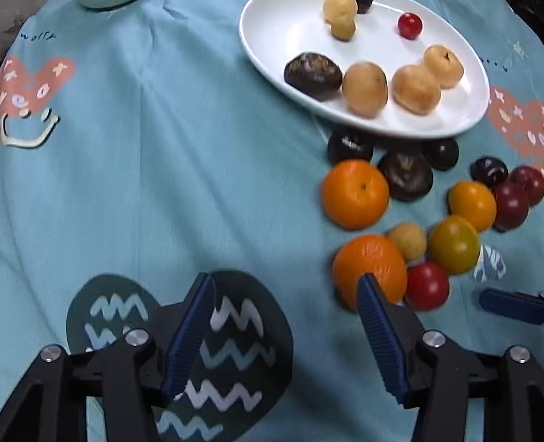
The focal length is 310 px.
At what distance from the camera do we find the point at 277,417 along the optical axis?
15.7 cm

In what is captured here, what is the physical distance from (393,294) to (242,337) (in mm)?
90

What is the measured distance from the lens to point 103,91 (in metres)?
0.234

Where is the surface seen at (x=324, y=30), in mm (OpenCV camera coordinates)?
(54, -200, 278)

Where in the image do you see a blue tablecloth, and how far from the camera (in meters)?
(134, 162), 0.211 meters

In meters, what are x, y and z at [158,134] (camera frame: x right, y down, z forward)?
(-0.088, -0.065, 0.220)

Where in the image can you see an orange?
[368, 266]

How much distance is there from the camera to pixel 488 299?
0.555 feet

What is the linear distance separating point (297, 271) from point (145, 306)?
98 millimetres

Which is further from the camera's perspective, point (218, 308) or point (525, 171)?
point (525, 171)

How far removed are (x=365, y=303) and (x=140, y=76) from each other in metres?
0.262

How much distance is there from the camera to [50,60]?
246mm

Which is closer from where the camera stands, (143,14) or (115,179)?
(115,179)

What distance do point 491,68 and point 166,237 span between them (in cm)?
42.2

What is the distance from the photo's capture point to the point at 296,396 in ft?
0.532

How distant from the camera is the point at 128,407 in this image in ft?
0.171

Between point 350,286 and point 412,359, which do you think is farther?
point 350,286

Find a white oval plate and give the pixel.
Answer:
(275, 46)

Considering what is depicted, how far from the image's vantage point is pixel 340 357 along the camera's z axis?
0.172m

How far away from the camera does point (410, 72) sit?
0.713 ft
